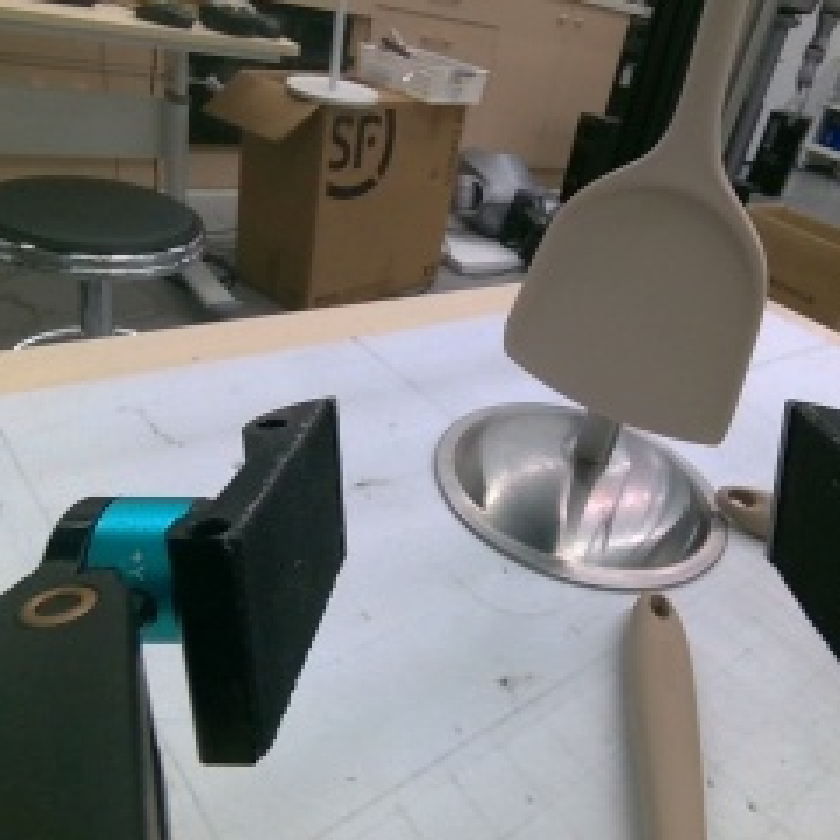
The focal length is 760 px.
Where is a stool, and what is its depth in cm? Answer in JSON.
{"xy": [103, 232], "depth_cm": 105.6}
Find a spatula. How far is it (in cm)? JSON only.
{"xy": [631, 323], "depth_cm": 32.1}
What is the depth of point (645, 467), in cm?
39.7
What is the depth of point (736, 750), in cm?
26.6
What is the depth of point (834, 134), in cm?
452.2
